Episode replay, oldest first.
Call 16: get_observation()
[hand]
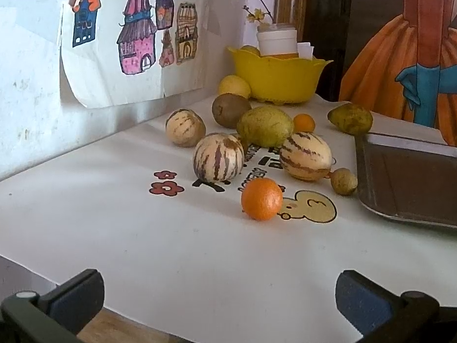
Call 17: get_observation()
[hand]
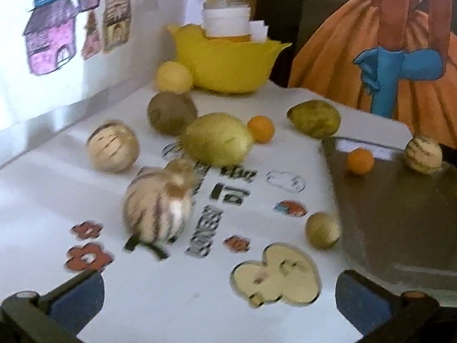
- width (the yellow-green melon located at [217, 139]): 64 mm
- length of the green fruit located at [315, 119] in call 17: 76 mm
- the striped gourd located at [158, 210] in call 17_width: 45 mm
